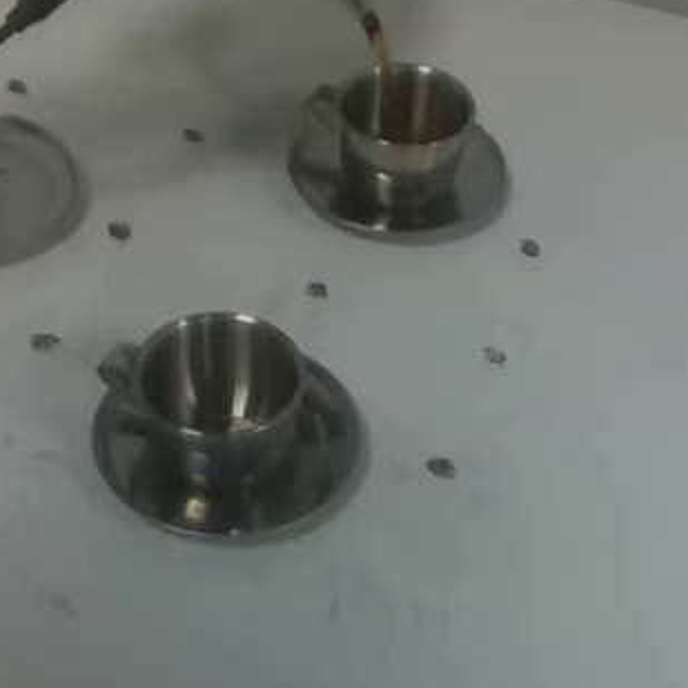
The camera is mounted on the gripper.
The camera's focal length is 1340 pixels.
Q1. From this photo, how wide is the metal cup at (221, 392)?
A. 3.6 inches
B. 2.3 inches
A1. B. 2.3 inches

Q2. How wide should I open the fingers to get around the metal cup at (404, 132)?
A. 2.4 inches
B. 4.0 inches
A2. A. 2.4 inches

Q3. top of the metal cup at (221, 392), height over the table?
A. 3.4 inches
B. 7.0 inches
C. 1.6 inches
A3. C. 1.6 inches

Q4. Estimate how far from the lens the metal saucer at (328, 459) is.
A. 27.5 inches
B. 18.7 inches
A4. B. 18.7 inches

